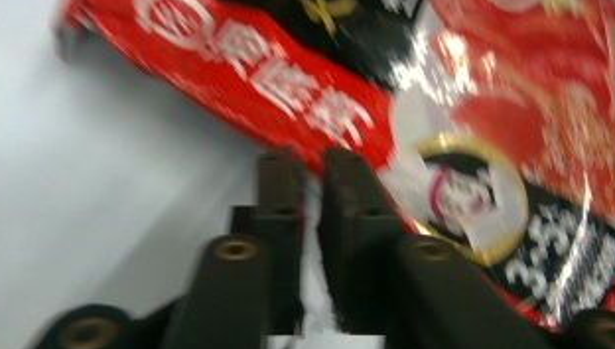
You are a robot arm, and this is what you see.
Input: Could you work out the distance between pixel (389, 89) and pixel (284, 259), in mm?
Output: About 68 mm.
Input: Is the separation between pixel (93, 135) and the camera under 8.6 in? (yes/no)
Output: Yes.
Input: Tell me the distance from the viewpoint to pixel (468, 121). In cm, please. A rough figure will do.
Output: About 12 cm.
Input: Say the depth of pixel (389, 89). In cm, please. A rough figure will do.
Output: About 13 cm.
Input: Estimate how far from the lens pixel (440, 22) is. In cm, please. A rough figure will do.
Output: About 13 cm.
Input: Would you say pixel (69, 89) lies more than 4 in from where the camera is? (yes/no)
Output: Yes.
